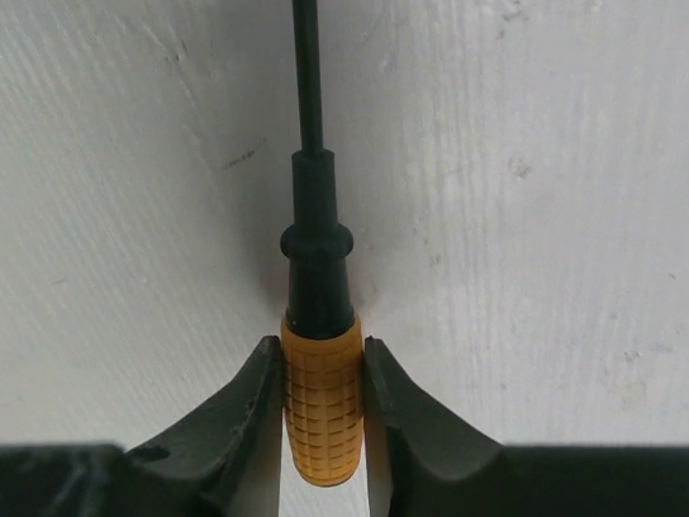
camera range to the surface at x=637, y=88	12.2cm
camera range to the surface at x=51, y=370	16.6cm
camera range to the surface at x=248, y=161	12.9cm
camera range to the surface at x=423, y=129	12.6cm
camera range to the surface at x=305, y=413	13.8cm
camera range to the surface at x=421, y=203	13.6cm
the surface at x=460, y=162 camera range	13.1cm
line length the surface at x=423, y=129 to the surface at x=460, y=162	1.2cm
